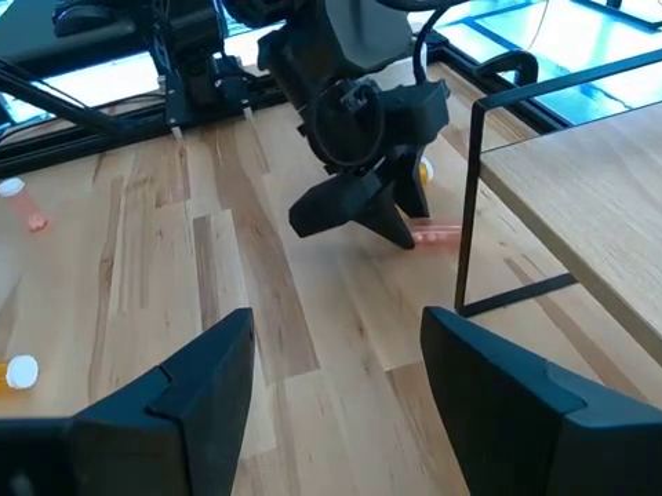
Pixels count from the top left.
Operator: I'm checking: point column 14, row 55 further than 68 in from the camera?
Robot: no
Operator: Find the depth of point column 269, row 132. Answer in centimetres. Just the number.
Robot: 61.2
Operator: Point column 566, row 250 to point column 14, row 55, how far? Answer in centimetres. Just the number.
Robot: 103.9
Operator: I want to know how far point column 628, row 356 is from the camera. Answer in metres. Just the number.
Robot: 0.324
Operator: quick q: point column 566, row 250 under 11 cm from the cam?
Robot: no
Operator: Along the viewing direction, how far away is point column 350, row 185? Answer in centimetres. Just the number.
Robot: 35.5
